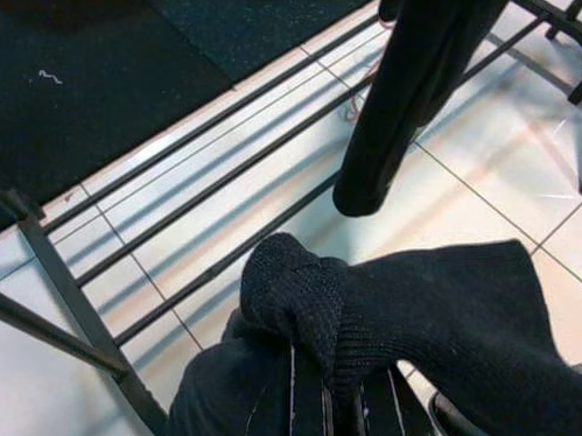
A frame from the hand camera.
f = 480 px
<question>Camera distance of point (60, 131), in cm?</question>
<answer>The depth is 93.8 cm.</answer>
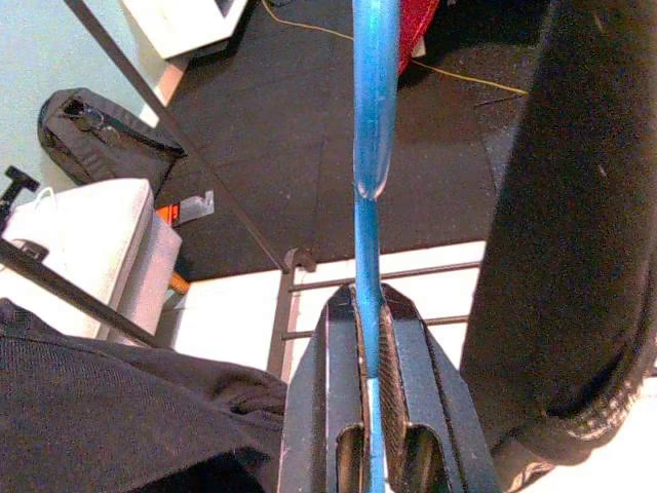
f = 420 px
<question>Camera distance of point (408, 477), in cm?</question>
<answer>The depth is 7.4 cm.</answer>
